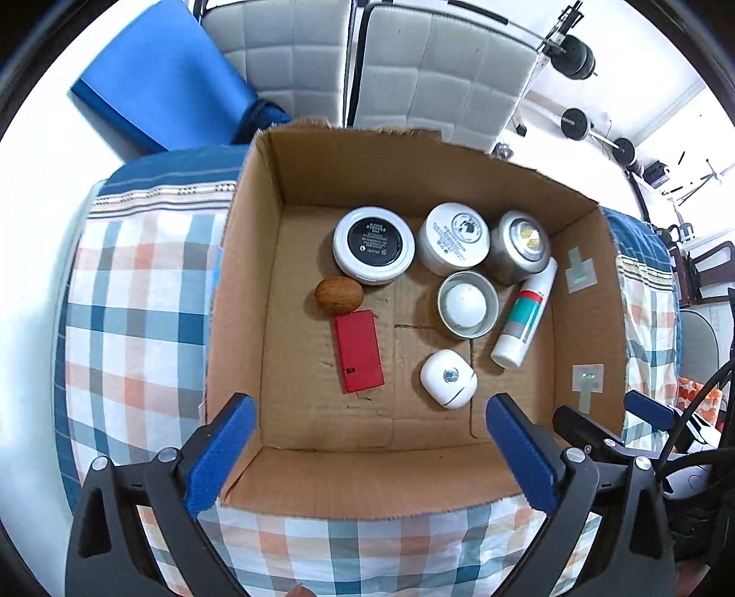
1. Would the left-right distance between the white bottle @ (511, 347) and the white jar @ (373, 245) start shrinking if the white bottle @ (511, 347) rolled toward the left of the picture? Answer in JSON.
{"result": "yes"}
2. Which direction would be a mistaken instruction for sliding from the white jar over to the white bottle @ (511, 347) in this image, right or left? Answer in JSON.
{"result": "left"}
